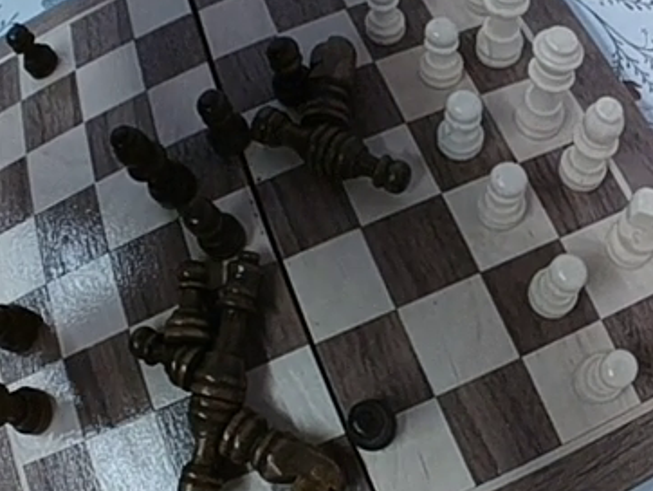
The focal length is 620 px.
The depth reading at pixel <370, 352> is 19 centimetres.
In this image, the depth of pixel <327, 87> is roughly 21 centimetres.
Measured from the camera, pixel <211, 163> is 22 centimetres away.
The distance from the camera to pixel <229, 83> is 23 centimetres.
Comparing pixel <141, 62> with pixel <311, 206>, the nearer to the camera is pixel <311, 206>.
